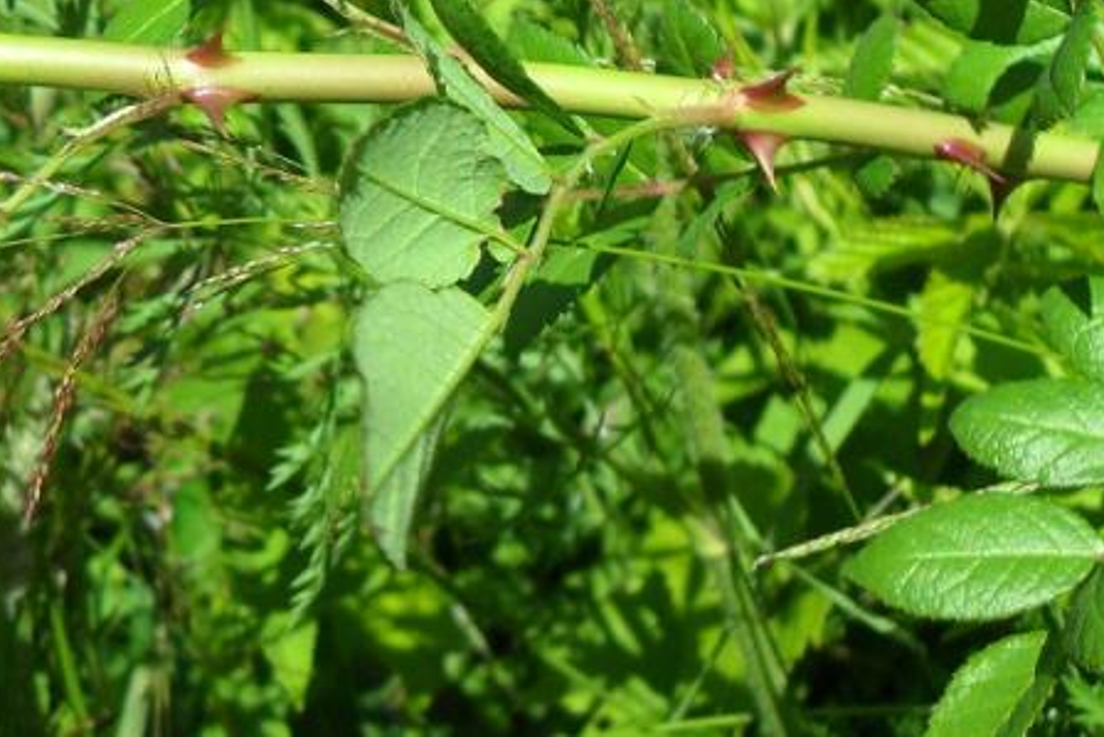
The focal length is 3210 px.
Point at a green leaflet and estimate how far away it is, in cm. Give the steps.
Pixel: (410, 393)
Edge pixels: (383, 550), (430, 289)
Apparent span = √((430 - 383)² + (550 - 289)²) = 265 px
True span ≈ 2.7 cm
Distance from the camera = focal length × true span / apparent span = 3210 × 2.7 / 265 = 32.7 cm
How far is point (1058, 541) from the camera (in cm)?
42.0
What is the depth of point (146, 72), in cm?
38.6
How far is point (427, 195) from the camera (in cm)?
34.9
